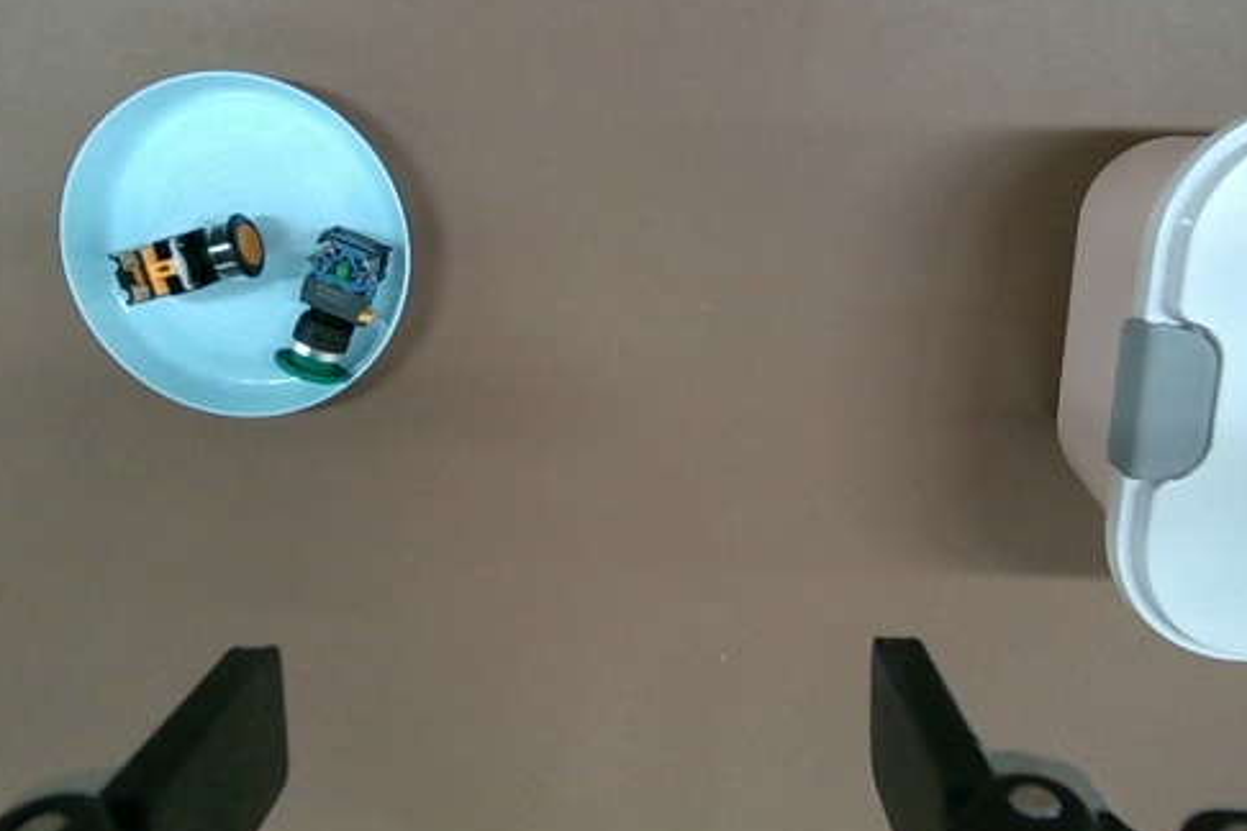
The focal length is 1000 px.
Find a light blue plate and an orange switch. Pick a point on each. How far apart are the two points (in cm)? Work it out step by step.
Light blue plate: at (103, 160), depth ≈ 52.2 cm
Orange switch: at (188, 260), depth ≈ 50.3 cm
Difference across the image ≈ 7.6 cm
Depth difference = 52.2 - 50.3 = 1.9 cm
Straight-line distance = sqrt(difference across the image^2 + depth difference^2) = sqrt(7.6^2 + 1.9^2) = 7.8 cm
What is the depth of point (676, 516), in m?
0.571
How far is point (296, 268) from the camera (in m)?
0.540
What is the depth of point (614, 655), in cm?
59.0
